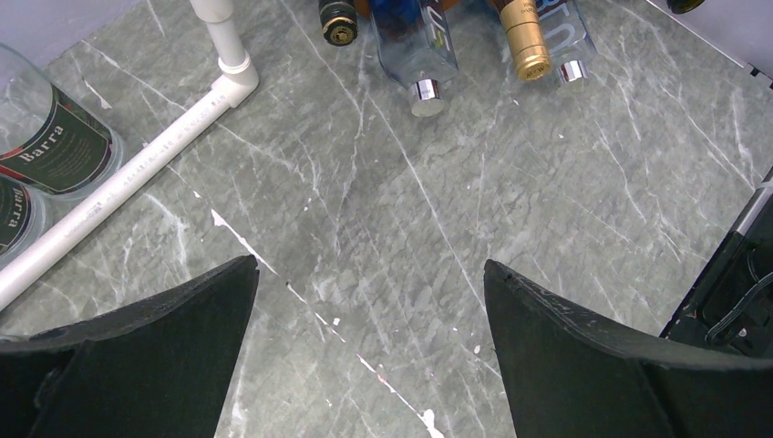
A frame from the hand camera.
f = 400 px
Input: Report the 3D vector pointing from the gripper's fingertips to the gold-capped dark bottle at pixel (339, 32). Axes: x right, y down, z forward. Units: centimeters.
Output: (-3.0, -16.7, 16.1)
